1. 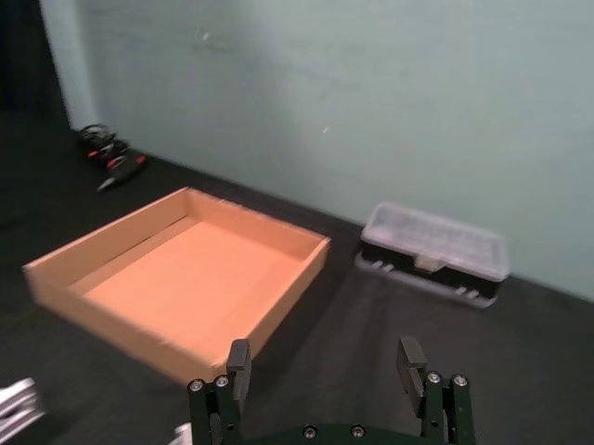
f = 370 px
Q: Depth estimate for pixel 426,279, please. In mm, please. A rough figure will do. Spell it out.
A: Four hundred nine millimetres.
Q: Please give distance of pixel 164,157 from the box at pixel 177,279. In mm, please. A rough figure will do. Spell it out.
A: Seven hundred forty-seven millimetres.
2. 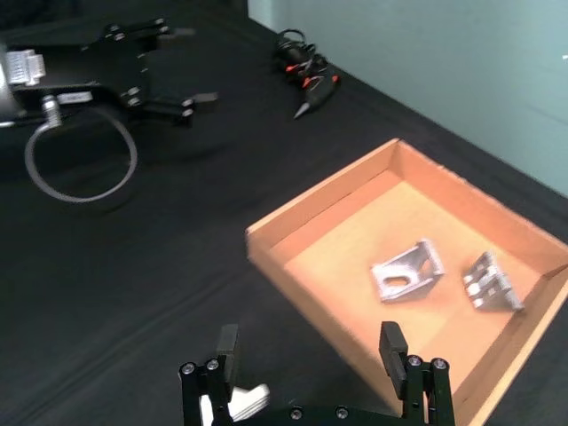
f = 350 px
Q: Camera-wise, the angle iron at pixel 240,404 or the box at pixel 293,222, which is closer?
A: The angle iron.
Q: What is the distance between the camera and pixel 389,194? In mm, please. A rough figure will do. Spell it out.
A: Three hundred seventy-five millimetres.
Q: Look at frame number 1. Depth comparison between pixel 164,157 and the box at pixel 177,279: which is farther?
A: Pixel 164,157.
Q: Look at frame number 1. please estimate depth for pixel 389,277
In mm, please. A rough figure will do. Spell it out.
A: Four hundred twenty-three millimetres.
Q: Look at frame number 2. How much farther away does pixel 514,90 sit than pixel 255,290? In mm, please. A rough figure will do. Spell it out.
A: Three hundred thirty-four millimetres.
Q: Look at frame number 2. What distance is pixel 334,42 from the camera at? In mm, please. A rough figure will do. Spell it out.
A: Eight hundred ninety-two millimetres.
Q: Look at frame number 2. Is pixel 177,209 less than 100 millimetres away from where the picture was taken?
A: No.
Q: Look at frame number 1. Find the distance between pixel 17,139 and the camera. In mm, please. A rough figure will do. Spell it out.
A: Six hundred thirty-one millimetres.
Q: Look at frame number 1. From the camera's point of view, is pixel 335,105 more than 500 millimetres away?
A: Yes.
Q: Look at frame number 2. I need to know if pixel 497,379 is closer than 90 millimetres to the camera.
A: No.
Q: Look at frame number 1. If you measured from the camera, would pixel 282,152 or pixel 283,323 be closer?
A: Pixel 283,323.
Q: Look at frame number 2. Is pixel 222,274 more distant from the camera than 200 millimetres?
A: Yes.
